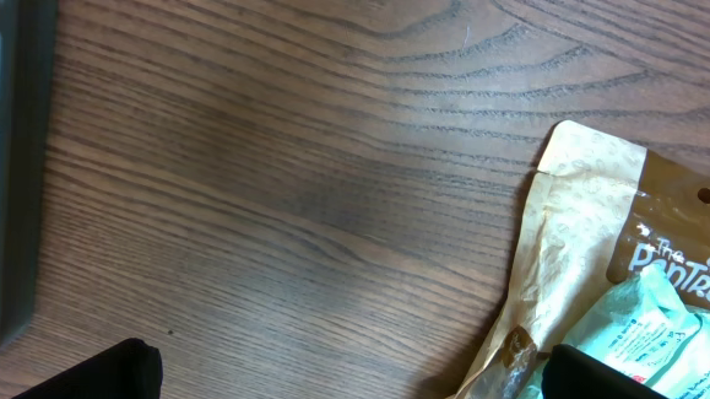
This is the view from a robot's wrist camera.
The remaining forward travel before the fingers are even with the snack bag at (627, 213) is 0.101 m.
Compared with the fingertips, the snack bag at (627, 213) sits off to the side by 0.135 m right.
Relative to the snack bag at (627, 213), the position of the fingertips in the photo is lower.
